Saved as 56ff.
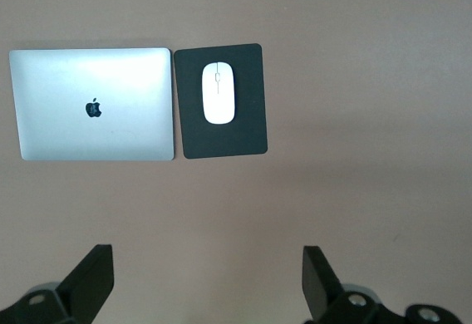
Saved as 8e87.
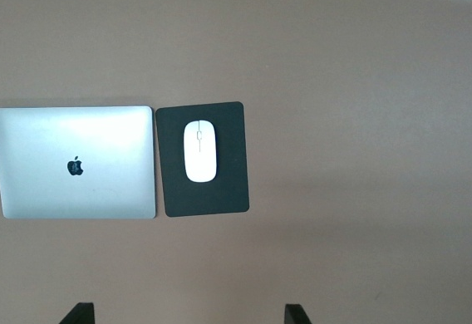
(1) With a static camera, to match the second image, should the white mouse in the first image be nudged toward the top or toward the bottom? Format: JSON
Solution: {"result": "toward the bottom"}
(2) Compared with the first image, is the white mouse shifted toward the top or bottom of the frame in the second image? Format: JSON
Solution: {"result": "bottom"}
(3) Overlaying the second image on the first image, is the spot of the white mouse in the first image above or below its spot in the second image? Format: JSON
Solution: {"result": "above"}
